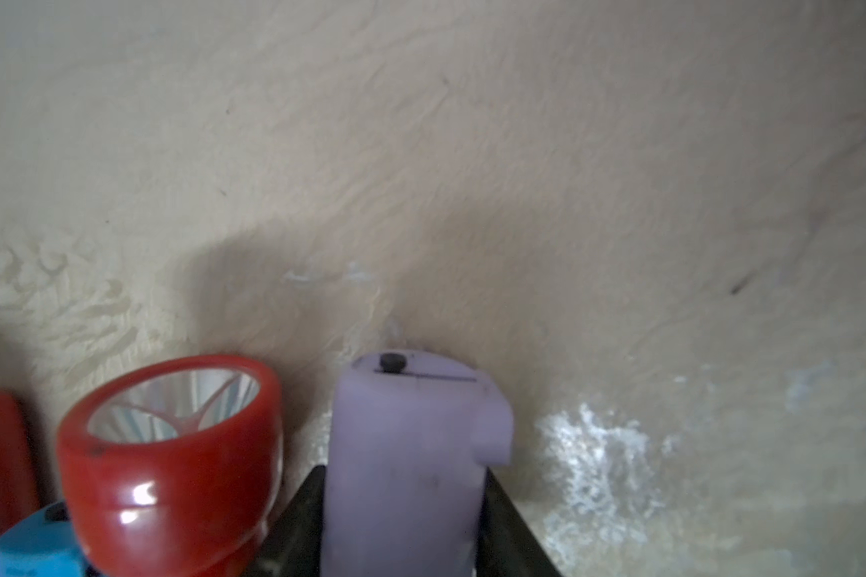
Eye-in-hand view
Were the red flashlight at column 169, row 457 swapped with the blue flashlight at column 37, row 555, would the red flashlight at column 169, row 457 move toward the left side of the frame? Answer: Yes.
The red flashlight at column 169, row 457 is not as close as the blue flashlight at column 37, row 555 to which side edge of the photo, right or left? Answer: Left.
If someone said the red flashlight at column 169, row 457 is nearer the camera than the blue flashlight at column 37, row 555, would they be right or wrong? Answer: Right.
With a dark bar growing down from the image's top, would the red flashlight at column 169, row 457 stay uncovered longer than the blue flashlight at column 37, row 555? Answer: No.
